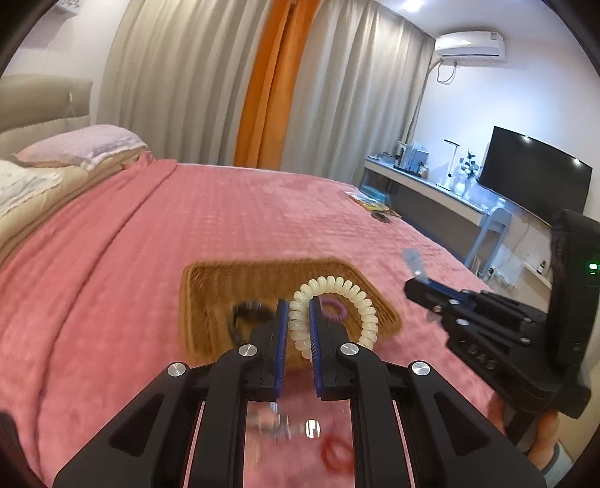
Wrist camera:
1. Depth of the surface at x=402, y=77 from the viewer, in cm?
~178.9 centimetres.
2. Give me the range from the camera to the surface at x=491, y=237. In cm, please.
~132.5 centimetres.
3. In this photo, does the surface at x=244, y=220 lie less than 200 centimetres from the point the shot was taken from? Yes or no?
Yes.
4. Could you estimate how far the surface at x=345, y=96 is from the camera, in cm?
~180.7 centimetres.
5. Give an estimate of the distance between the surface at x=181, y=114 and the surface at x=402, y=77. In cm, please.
~221.9 centimetres.
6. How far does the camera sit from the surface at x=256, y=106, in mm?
~1641 millimetres.
